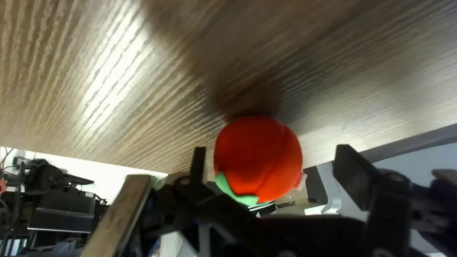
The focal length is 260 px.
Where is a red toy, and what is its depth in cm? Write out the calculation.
Position in the image: (257, 150)
Edges: (253, 116), (262, 202)
Span in the image = √((262 − 253)² + (202 − 116)²) = 86 px
True span ≈ 4.6 cm
Depth = focal length × true span / span in the image = 260 × 4.6 / 86 = 13.9 cm
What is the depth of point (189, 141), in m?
0.183
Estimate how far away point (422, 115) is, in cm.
16.6
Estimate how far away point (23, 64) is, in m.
0.106
